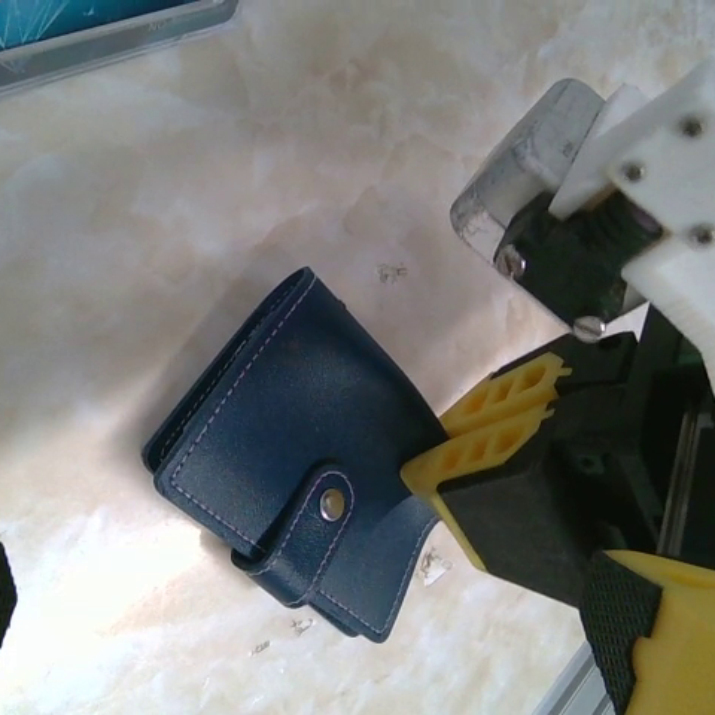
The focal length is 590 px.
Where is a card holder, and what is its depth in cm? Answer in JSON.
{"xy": [279, 447], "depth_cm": 16.5}
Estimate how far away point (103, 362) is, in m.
0.154
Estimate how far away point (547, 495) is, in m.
0.138
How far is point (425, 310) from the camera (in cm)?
22.5
